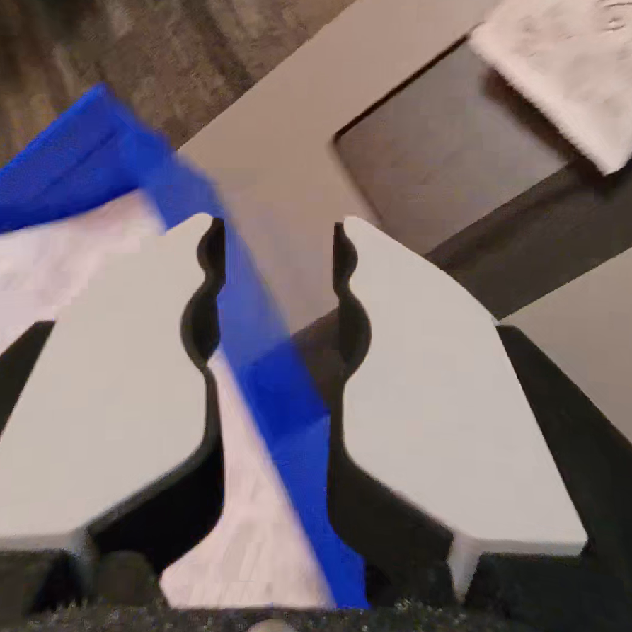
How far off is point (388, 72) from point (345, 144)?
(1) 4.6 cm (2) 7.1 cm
1
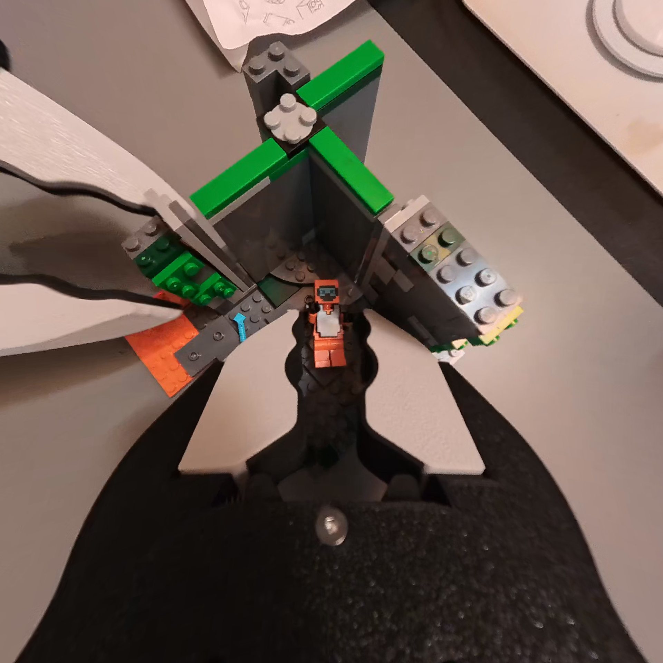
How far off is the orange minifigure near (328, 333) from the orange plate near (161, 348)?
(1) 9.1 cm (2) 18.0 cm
1
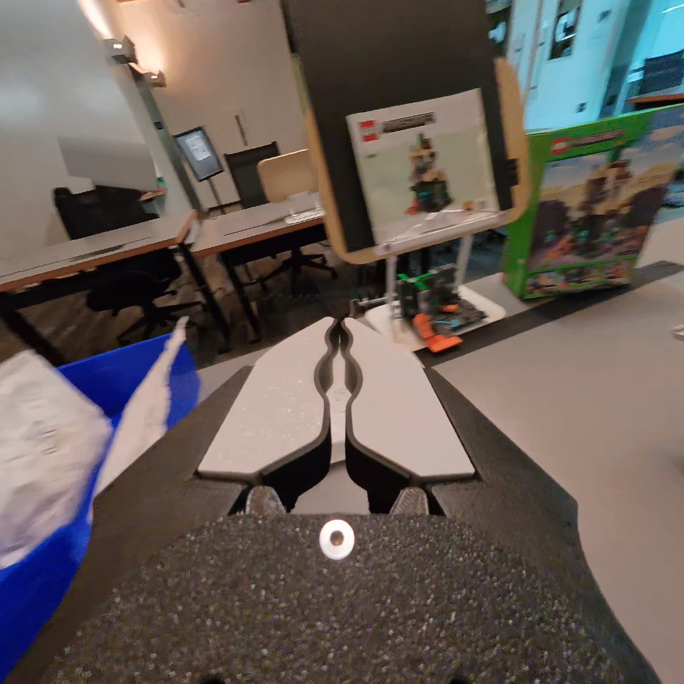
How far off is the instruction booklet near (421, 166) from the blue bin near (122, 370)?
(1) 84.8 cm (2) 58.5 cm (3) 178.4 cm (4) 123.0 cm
2
